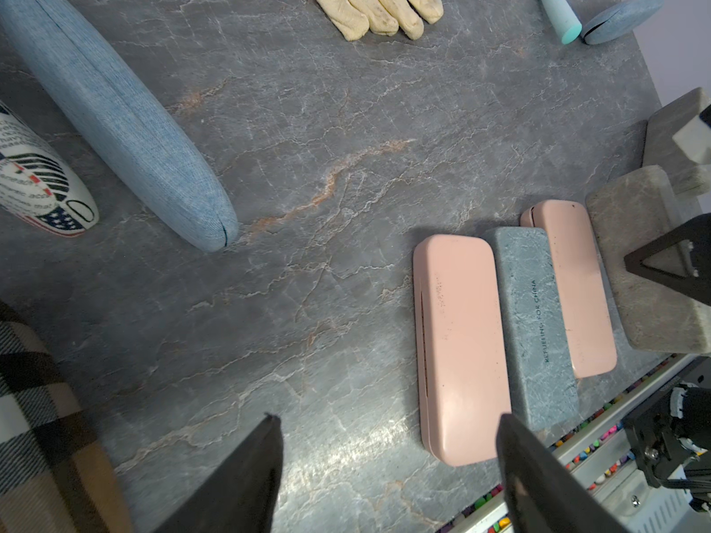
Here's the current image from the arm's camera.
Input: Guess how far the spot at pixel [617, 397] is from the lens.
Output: Around 0.307 m.
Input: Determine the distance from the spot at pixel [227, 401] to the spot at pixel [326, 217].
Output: Best guess: 0.139 m.
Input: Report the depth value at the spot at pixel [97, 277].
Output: Somewhere near 0.197 m.
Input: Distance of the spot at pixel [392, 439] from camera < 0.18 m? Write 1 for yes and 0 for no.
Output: 0
